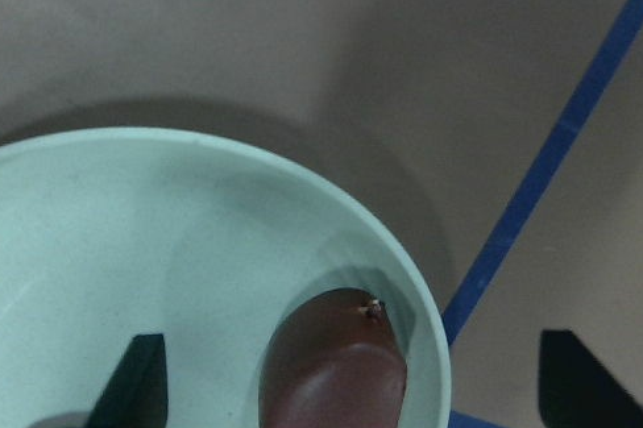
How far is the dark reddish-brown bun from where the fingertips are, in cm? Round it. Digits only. 2
